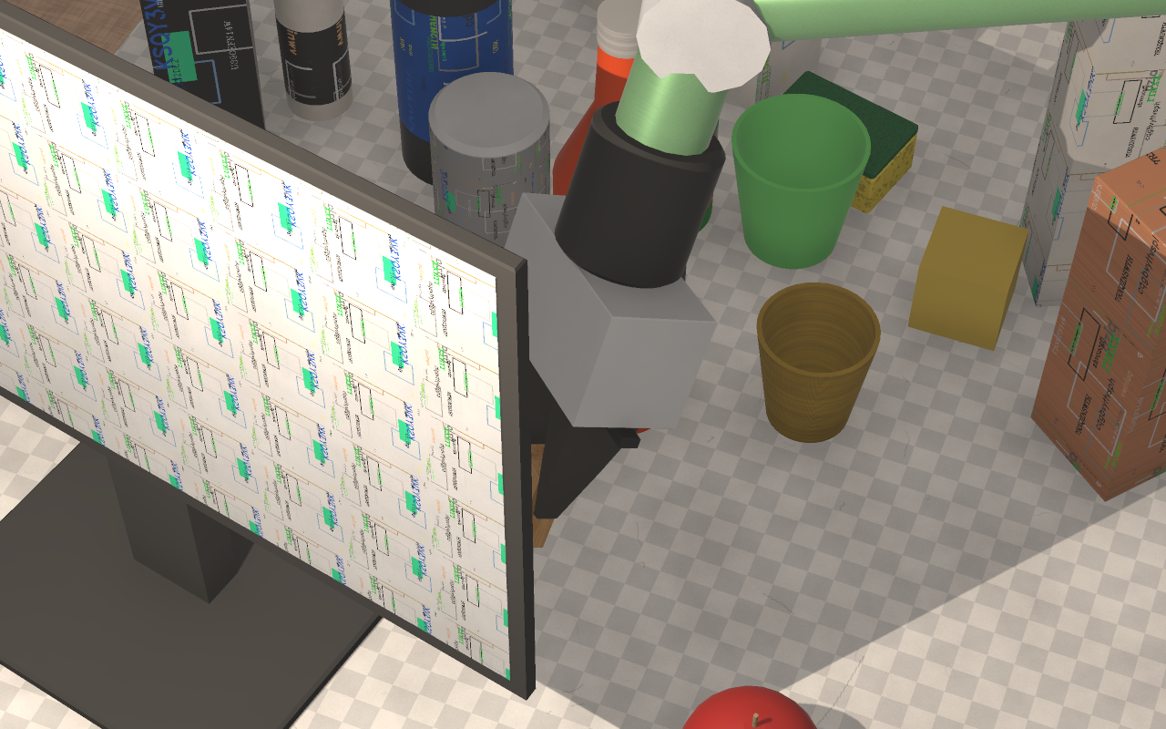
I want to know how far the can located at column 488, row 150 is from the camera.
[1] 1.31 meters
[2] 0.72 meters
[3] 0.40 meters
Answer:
[1]
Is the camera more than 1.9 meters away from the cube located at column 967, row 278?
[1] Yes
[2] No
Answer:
[2]
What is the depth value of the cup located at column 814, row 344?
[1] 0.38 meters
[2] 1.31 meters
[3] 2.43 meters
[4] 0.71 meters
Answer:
[2]
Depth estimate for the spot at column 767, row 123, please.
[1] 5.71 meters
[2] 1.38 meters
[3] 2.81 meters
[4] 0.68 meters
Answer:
[2]
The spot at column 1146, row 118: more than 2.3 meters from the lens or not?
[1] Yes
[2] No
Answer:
[2]
